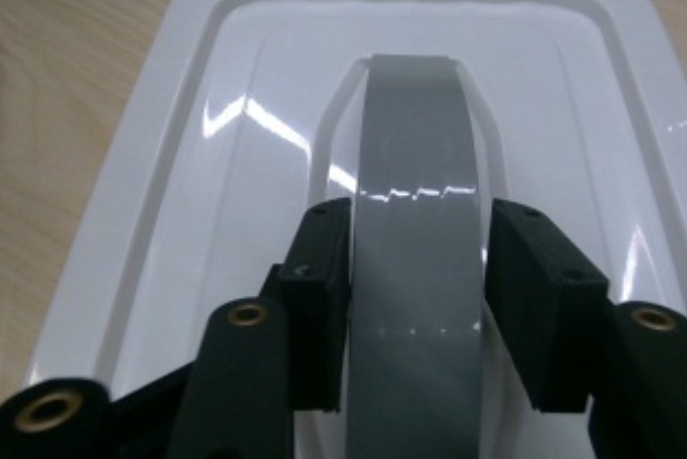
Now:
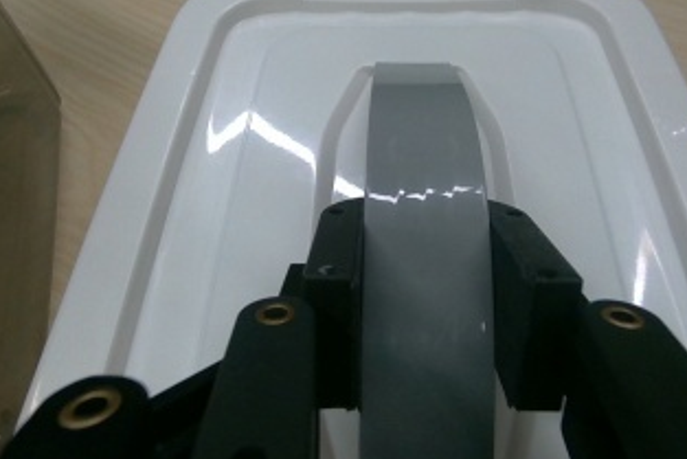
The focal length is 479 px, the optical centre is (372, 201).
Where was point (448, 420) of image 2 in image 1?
moved
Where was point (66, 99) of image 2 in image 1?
[5, 25]
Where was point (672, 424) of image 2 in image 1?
on the gripper
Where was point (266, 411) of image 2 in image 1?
on the gripper
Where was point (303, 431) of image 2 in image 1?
on the gripper
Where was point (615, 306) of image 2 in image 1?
on the gripper
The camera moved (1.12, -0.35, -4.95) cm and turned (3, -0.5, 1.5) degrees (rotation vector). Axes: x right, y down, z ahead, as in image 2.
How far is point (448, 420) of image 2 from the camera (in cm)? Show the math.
Same point in image 1: it moved, so can't triangulate
Depth ≈ 8.1 cm
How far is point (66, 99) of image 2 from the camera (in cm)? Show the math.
Same point in image 1: (5, 25)
Lens distortion: small
With the camera's turn undone = (5, 25) rotated by (-3, 0.5, -1.5) degrees = (14, 63)
Parallax in x = 14 - 66 = -52 px
Pixels from centre = 14 - 372 = -358 px
Depth = (focal length · move right - pixels from centre · move ahead) / parallax = (479 · 1.12 - (-358) · (-4.95)) / (-52) = (536.48 - 1772.1) / (-52) = -1235.62 / (-52) = 23.8 cm
